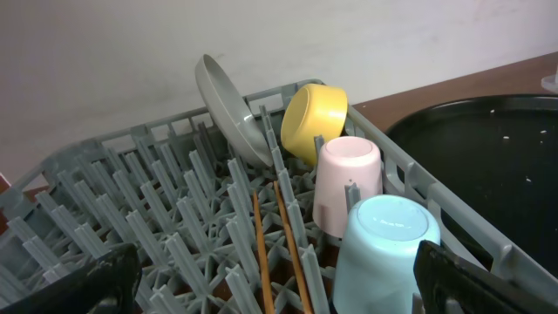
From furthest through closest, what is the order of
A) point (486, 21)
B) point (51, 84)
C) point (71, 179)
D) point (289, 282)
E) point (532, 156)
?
point (486, 21) > point (51, 84) > point (71, 179) > point (532, 156) > point (289, 282)

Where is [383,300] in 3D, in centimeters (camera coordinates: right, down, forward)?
(6.5, 9.0, 17.6)

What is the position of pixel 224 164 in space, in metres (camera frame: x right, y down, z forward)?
(-0.095, 0.012, 0.488)

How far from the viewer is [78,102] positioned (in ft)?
1.842

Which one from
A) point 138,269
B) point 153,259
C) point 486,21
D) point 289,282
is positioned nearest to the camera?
point 138,269

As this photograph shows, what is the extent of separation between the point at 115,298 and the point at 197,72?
30.4 cm

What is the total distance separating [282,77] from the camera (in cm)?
58.5

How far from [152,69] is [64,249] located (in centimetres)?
34.5

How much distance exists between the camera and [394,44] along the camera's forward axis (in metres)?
0.579

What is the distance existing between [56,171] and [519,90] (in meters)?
0.833

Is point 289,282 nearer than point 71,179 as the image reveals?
Yes

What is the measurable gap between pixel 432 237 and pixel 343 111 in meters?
0.213

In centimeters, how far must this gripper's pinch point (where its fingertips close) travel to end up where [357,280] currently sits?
11.7

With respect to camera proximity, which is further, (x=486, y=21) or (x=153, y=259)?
(x=486, y=21)

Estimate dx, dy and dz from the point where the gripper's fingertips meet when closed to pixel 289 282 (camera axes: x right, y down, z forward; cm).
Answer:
(1.0, 7.9, 16.0)

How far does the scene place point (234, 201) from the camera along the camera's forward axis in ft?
0.959

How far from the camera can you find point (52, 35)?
50.4 cm

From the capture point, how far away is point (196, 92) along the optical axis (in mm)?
579

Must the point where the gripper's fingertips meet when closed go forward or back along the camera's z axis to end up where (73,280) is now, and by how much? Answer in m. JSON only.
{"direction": "back", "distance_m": 0.027}

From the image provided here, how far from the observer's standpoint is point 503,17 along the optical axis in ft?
1.904

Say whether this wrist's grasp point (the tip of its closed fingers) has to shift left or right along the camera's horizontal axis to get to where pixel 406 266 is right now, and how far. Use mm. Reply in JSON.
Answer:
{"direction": "right", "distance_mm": 74}

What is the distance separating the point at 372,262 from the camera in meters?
0.171

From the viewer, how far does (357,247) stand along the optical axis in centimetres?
18.0

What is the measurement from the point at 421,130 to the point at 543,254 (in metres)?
0.250

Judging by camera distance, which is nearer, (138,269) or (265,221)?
(138,269)

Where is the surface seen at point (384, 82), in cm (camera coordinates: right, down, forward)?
(23.0, -16.4, 61.7)

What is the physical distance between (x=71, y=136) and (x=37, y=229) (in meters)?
0.276
